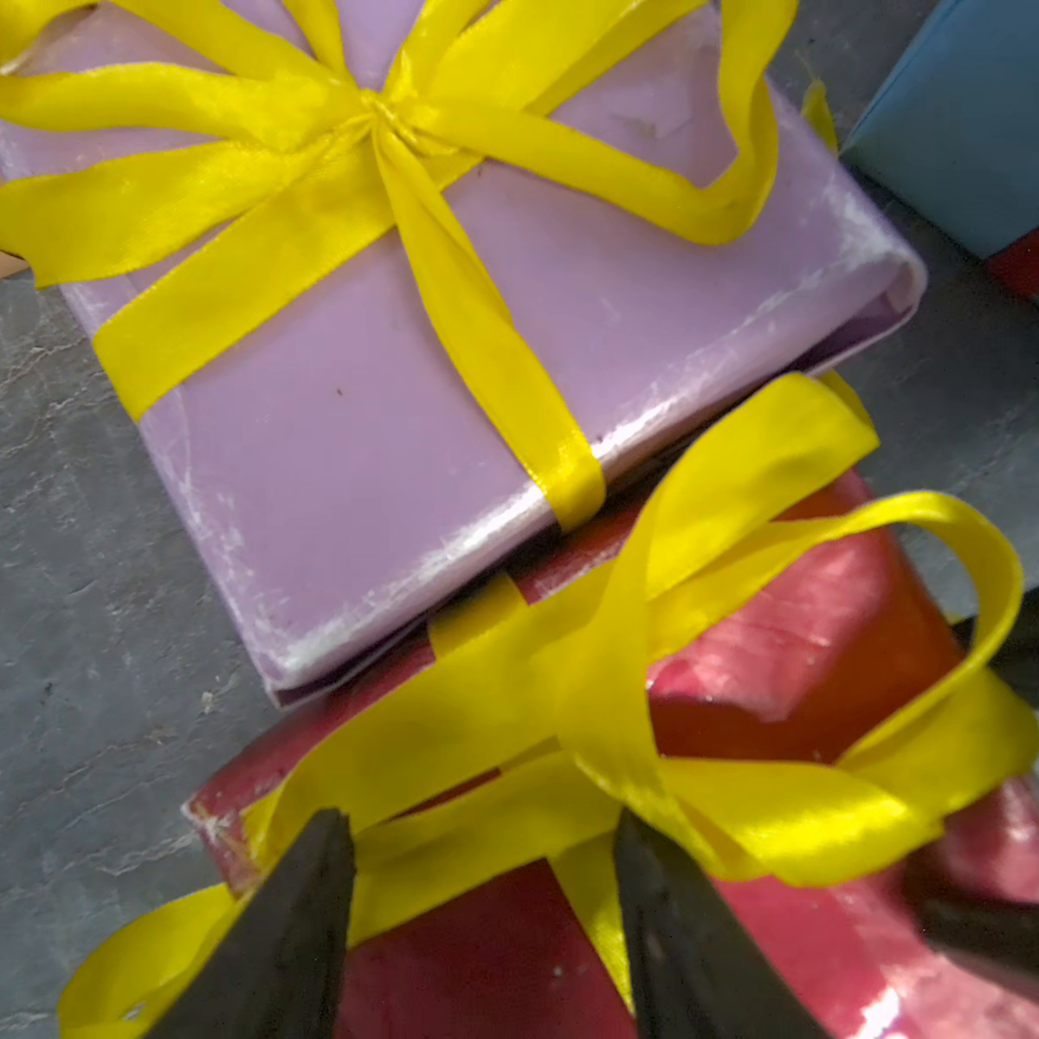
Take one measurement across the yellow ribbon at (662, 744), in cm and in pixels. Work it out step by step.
True span ≈ 10.3 cm
Edges: (434, 907), (983, 518)
Span in pixels = sqrt((983 - 434)^2 + (907 - 518)^2) = 673 px
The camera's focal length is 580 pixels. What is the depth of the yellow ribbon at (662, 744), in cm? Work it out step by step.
Distance from the camera = focal length * true span / span in pixels = 580 * 10.3 / 673 = 8.9 cm
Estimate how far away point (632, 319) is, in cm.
10.2
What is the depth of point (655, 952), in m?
0.076
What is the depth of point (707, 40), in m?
0.105
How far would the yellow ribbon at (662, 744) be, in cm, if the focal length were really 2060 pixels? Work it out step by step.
Distance from the camera = focal length * true span / span in pixels = 2060 * 10.3 / 673 = 31.5 cm
